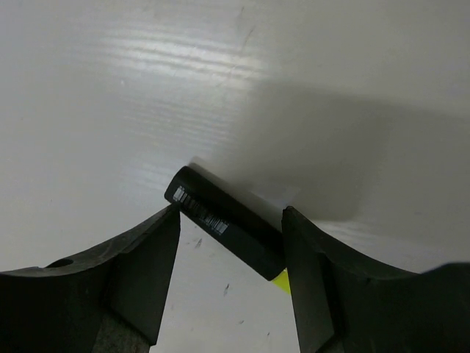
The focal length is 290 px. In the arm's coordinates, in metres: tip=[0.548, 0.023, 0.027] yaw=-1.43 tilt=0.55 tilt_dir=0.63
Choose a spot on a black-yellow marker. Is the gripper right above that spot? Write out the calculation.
Black-yellow marker: pixel (224, 220)
Going straight down, the gripper lands at: (230, 211)
Offset right in the image ≈ 0.000 m
Offset up in the image ≈ -0.001 m
Image right, in the arm's axes = (cos(yaw), sin(yaw)) = (cos(-1.43), sin(-1.43)) = (0.140, -0.990)
Image up, in the arm's axes = (-sin(yaw), cos(yaw)) = (0.990, 0.140)
Move = offset right · image right + offset up · image up = 0.000 · (0.140, -0.990) + (-0.001) · (0.990, 0.140) = (-0.001, 0.000) m
Target = tip + move = (0.548, 0.023) + (-0.001, 0.000) = (0.547, 0.023) m
Length of the move = √((-0.001)² + 0.000²) = 0.001 m
Lined up (within 0.02 m)? 0.001 < 0.02, so yes
